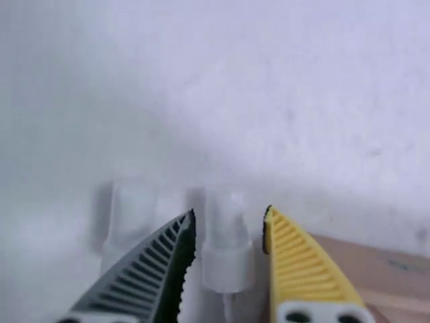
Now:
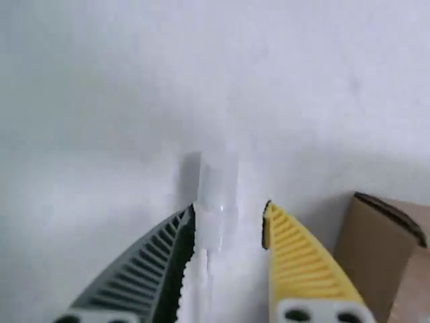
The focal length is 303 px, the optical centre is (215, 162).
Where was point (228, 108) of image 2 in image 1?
[156, 142]
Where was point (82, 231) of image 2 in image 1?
out of view
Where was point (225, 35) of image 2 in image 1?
[155, 62]
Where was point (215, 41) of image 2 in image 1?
[143, 67]
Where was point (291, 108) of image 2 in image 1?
[228, 145]
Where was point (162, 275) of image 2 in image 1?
on the gripper
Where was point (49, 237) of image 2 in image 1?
out of view
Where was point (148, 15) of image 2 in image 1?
[66, 33]
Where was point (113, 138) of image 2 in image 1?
[20, 170]
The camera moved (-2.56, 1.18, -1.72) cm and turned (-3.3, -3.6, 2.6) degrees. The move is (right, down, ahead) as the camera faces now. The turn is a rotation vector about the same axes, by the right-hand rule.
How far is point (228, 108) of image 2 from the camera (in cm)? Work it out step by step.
Match in image 1: (156, 142)
Lens distortion: small
Corrected for the turn = (156, 142) rotated by (3.3, 3.6, -2.6) degrees = (174, 127)
Disparity in x = 174 - 228 = -54 px
Pixels from centre = 174 - 215 = -41 px
Depth = (focal length × move right - pixels from centre × move ahead) / disparity = (303 × (-2.56) - (-41) × (-1.72)) / (-54) = (-775.68 - 70.52) / (-54) = -846.2 / (-54) = 15.7 cm
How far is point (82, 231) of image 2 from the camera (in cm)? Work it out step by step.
Match in image 1: out of view, so can't triangulate
Depth ≈ 16.9 cm
